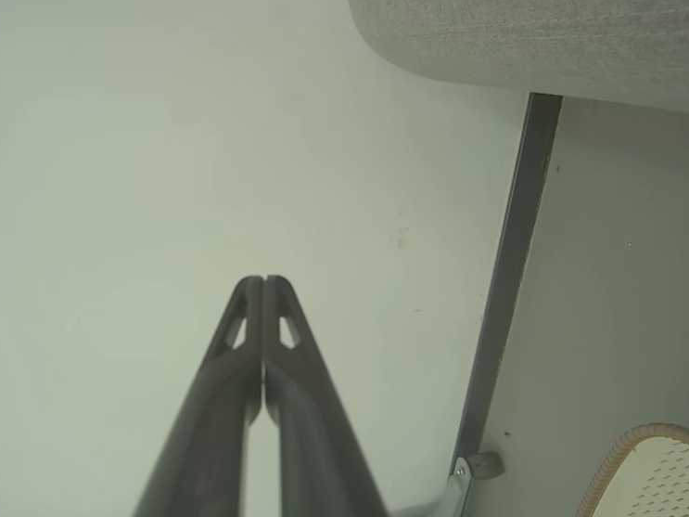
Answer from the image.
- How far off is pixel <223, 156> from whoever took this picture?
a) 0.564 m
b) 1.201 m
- a
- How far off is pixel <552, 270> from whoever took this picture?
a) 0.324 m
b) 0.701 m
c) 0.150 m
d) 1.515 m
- b
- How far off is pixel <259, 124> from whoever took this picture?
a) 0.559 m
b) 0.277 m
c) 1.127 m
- a
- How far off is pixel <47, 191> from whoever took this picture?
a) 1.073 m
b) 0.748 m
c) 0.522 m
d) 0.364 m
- c
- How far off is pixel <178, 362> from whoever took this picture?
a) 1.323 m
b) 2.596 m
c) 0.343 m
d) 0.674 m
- d
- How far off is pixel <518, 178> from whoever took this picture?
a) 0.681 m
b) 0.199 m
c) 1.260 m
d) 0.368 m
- a
